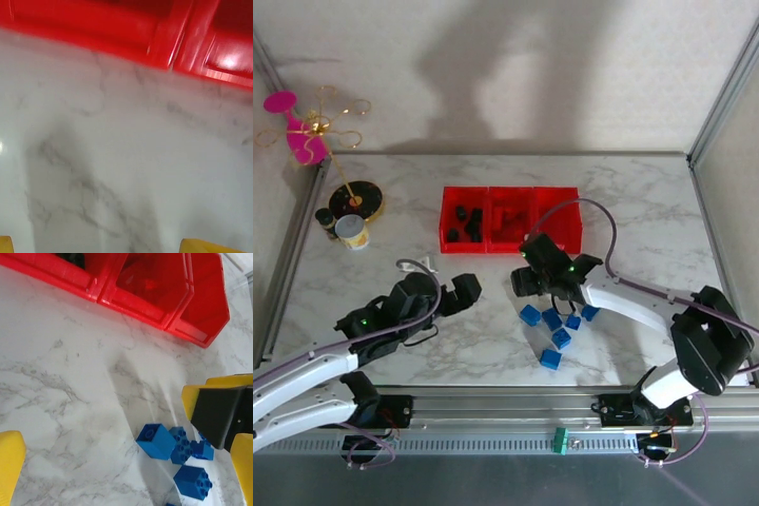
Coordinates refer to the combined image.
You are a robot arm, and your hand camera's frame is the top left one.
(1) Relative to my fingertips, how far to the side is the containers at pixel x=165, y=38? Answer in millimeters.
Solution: 38mm right to line up with the containers at pixel x=165, y=38.
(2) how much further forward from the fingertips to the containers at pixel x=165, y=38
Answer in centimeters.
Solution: About 8.4cm.
